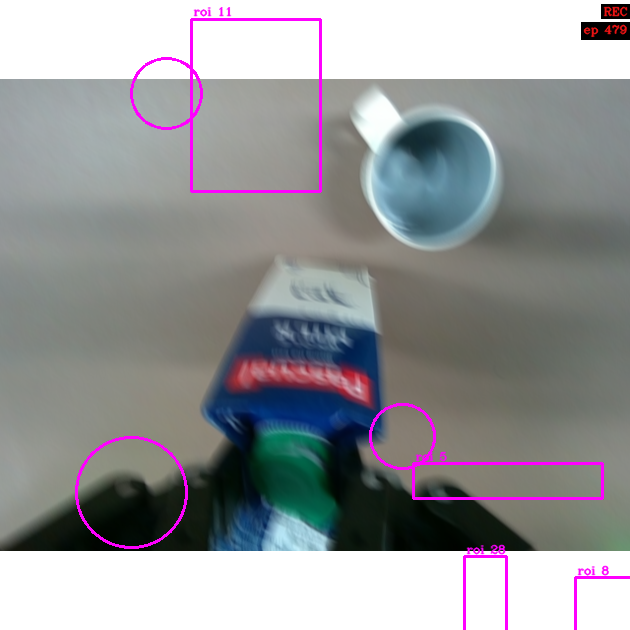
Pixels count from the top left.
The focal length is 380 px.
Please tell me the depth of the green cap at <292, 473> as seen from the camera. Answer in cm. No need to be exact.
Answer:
13
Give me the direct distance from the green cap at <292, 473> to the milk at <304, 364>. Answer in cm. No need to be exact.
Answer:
5
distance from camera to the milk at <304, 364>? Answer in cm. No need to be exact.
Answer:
16
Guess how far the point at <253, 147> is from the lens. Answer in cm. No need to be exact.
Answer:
33
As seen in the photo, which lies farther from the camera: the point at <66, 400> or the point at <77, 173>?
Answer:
point at <66, 400>
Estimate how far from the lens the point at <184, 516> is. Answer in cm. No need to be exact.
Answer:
9
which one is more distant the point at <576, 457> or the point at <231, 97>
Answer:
point at <576, 457>
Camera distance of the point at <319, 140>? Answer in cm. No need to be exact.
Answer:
32
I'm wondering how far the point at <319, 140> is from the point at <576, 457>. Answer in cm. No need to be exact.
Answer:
44
